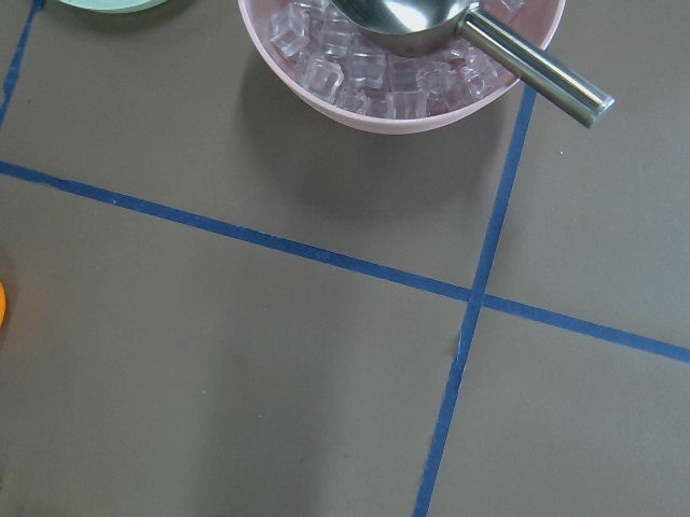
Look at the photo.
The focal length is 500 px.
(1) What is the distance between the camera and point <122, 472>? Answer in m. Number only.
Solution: 0.371
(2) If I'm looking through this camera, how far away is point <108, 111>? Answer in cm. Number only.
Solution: 39.4
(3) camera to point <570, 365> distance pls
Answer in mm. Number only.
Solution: 370
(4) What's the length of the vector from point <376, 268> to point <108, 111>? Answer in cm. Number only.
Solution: 24.6
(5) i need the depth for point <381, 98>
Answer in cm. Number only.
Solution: 33.5
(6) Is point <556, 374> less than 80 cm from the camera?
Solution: Yes
